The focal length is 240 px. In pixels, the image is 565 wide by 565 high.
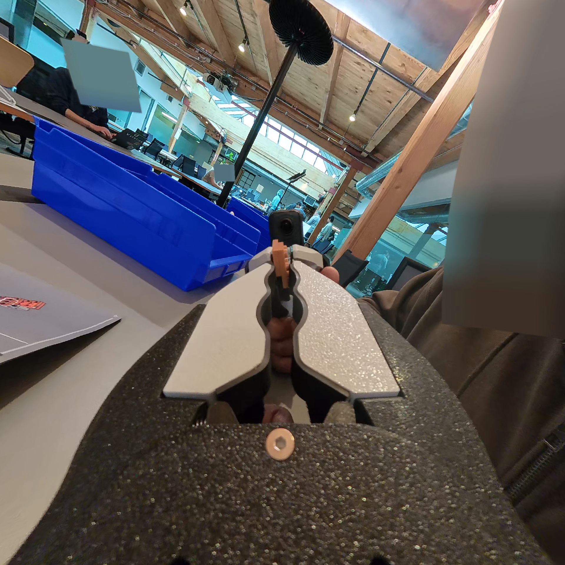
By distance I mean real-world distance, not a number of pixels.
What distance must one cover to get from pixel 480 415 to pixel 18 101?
2.48 m

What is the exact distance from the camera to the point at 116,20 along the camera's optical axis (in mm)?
4824

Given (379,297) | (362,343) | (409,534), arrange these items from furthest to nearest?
(379,297) > (362,343) > (409,534)

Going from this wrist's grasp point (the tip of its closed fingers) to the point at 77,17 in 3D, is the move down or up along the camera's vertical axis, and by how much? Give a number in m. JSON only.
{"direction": "up", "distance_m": 5.303}

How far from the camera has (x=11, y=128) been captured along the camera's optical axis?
1.38 metres

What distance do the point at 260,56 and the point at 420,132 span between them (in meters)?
4.36

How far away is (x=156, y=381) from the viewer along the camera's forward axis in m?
0.07

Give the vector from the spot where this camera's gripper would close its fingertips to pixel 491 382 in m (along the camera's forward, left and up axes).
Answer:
(0.098, -0.215, -0.112)

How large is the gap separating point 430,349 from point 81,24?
26.337 ft

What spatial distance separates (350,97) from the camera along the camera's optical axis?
13.759 ft

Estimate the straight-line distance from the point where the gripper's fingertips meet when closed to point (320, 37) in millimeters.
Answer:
1765

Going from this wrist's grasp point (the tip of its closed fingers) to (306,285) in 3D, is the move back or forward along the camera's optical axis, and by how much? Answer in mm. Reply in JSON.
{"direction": "back", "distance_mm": 38}

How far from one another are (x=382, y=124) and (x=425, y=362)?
17.439 feet

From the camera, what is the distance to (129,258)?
1.079 ft

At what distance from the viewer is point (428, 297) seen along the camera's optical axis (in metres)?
0.37

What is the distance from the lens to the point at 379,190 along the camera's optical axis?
176.9cm

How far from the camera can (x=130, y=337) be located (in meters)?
0.21

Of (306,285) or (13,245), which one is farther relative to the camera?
(13,245)

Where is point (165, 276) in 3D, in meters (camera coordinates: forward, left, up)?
(0.325, 0.160, 0.009)

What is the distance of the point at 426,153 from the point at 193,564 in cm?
209.0

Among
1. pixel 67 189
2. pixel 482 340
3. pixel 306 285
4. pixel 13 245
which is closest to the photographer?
pixel 306 285

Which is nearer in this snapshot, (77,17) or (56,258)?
(56,258)

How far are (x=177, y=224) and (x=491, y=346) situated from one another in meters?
0.39

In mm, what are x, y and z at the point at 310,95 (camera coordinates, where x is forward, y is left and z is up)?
(4689, -556, 3705)

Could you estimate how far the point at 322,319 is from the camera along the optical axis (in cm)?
8.8

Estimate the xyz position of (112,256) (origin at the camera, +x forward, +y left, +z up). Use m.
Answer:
(0.308, 0.221, 0.034)

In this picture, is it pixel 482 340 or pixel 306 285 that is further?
pixel 482 340
